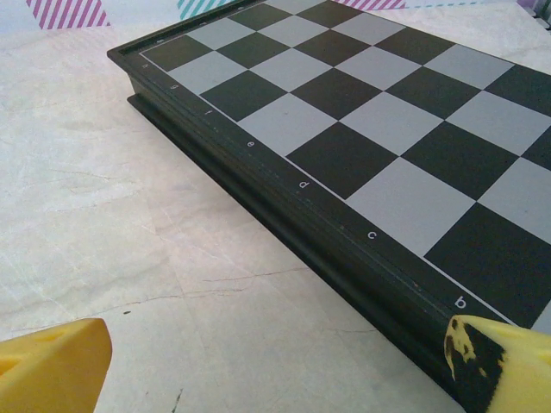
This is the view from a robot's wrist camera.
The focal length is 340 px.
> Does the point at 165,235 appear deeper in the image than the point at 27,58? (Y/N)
N
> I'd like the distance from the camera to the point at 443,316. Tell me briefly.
0.117 m or so.
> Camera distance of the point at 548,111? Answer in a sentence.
It's roughly 0.181 m from the lens.
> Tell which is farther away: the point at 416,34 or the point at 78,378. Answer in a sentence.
The point at 416,34 is further.
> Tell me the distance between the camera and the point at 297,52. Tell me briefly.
Around 0.236 m.
